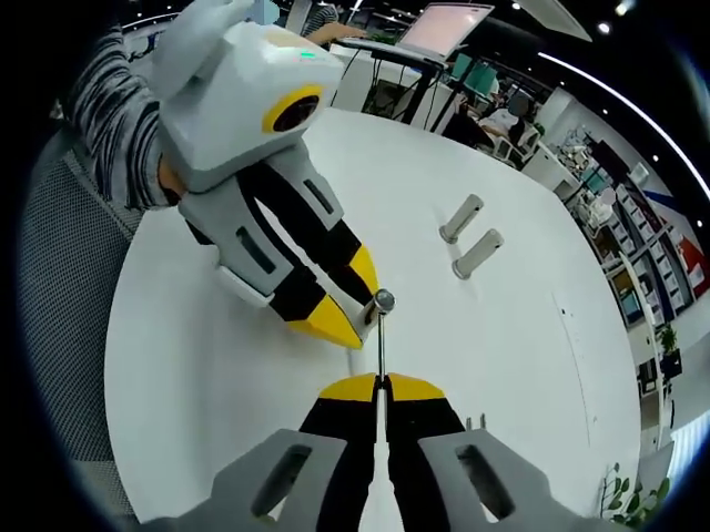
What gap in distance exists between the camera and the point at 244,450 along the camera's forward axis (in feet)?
0.34

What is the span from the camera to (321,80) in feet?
0.20

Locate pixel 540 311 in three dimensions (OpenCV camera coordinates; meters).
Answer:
(0.245, 0.059, 0.267)

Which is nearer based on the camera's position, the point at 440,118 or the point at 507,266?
the point at 507,266

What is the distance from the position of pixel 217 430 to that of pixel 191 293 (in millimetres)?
106

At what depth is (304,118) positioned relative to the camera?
0.252ft

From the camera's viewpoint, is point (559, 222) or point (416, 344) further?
point (559, 222)

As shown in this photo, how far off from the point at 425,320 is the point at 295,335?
0.365 feet

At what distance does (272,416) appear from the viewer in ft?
0.41

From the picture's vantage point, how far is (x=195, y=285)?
5.92 inches

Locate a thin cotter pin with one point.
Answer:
(382, 345)

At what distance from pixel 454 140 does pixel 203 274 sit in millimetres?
2329

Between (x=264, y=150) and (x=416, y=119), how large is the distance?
2055mm

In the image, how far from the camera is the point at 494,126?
1747 mm

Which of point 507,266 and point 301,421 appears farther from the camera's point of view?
point 507,266

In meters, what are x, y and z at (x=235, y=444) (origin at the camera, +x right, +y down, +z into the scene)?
(-0.088, 0.114, 0.103)

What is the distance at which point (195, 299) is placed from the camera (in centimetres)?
14.5

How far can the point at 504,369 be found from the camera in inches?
7.80
